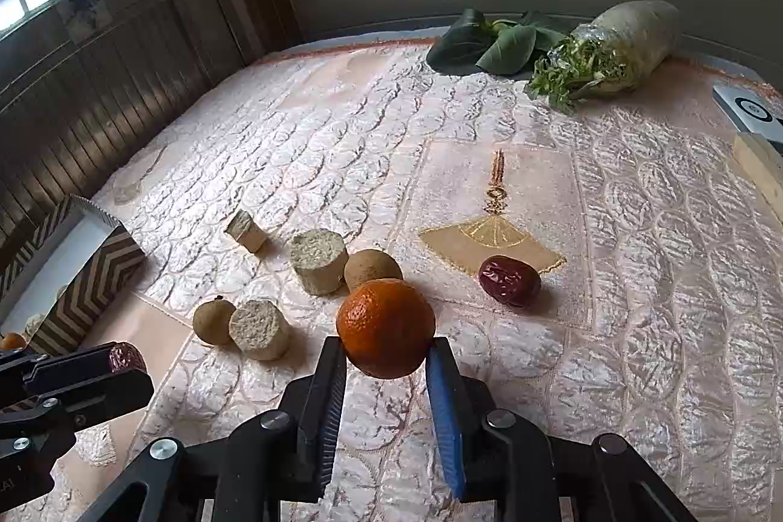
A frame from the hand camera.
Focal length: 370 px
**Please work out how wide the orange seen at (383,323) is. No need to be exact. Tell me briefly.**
The orange seen at (383,323) measures 3 cm across.

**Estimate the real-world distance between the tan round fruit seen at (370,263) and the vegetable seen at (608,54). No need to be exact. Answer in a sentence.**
In the real scene, the tan round fruit seen at (370,263) and the vegetable seen at (608,54) are separated by 24 cm, point to point.

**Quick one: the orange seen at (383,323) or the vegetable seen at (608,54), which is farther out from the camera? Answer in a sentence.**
Between the orange seen at (383,323) and the vegetable seen at (608,54), the one that lies farther from the camera is the vegetable.

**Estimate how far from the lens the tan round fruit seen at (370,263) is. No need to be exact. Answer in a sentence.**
The image puts the tan round fruit seen at (370,263) at a depth of 16 cm.

